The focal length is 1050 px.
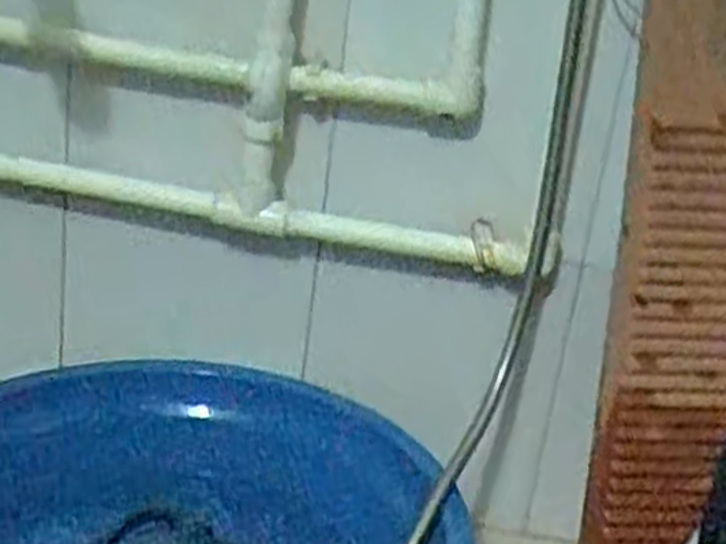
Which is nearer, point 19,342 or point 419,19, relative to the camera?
point 419,19

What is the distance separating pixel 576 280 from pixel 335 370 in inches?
11.17

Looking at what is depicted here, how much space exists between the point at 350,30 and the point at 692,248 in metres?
0.36

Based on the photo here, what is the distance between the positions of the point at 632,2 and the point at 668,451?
399 mm

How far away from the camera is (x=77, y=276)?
3.693 feet

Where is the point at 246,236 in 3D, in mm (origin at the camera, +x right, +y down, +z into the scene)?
(-114, -35, 1026)

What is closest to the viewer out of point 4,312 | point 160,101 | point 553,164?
point 553,164

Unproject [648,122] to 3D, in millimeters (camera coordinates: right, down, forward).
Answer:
(233, -123, 857)

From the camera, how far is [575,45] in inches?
34.36

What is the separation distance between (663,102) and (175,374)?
1.762 ft

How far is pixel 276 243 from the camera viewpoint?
40.91 inches

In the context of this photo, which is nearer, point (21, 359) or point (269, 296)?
point (269, 296)

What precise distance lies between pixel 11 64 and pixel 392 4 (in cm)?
39.2

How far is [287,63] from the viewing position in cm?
92.8

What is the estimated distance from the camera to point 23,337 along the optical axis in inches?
48.30

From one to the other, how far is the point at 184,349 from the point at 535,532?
1.413 ft

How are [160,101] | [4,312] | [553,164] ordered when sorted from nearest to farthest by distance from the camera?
[553,164], [160,101], [4,312]

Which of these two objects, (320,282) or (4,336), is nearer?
(320,282)

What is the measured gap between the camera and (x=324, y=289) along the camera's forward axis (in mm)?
1066

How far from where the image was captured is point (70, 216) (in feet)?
3.42

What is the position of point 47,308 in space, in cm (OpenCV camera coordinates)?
(-35.7, 4.2, 118.3)

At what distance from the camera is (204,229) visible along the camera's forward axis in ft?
3.31

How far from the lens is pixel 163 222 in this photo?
101.7 cm
